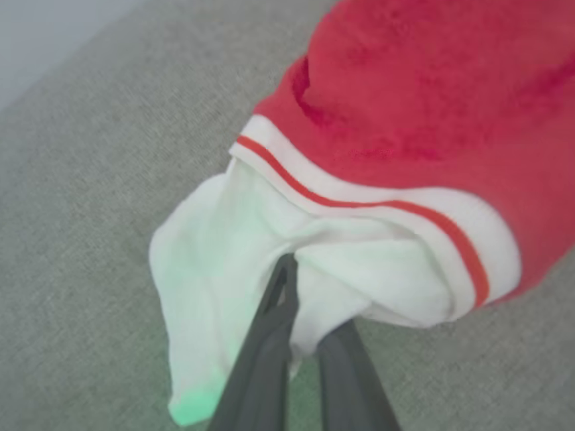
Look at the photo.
<question>the depth at the spot at [423, 360]? A rough figure will do.</question>
<answer>12 cm</answer>
<question>Depth reading at the spot at [24, 377]? A rough figure will do.</question>
<answer>14 cm</answer>
<question>dist the spot at [10, 154] to the spot at [107, 368]? A rough figure will do.</question>
<answer>14 cm</answer>
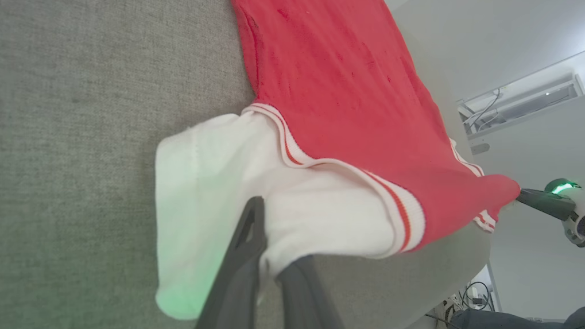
<question>the depth at the spot at [120, 54]? A rough figure will do.</question>
<answer>13 cm</answer>
<question>Depth reading at the spot at [136, 120]? A rough figure will do.</question>
<answer>12 cm</answer>
<question>dist the spot at [453, 253] to the spot at [136, 120]? A rough figure will do.</question>
<answer>36 cm</answer>
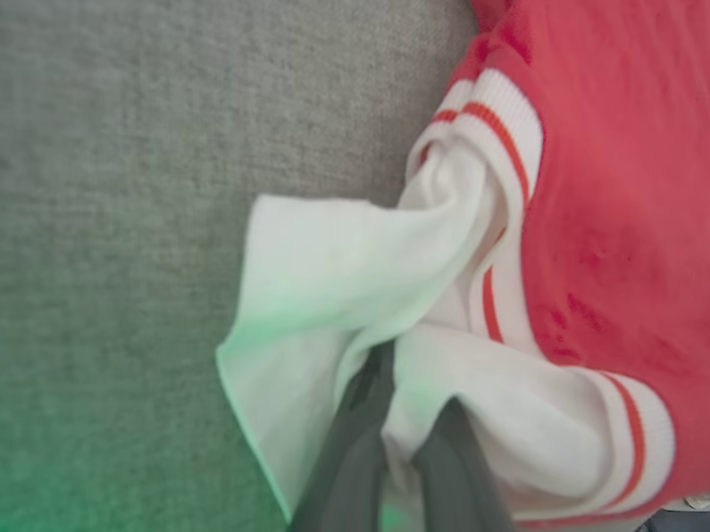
<question>the depth at the spot at [73, 396]? A rough figure will do.</question>
<answer>7 cm</answer>
<question>Depth reading at the spot at [274, 166]? A rough figure will do.</question>
<answer>8 cm</answer>
<question>dist the spot at [73, 396] to the spot at [242, 198]? A rough figure will do.</question>
<answer>4 cm</answer>
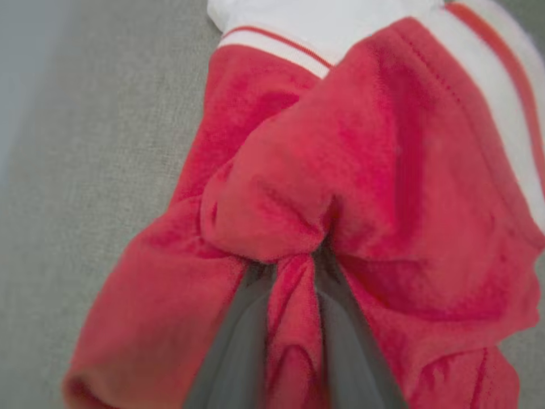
<question>the depth at the spot at [91, 76]? A rough figure will do.</question>
<answer>21 cm</answer>
<question>Depth reading at the spot at [91, 78]? A rough figure will do.</question>
<answer>21 cm</answer>
<question>dist the spot at [87, 222] to the spot at [23, 301]? A rough figure will do.</question>
<answer>7 cm</answer>
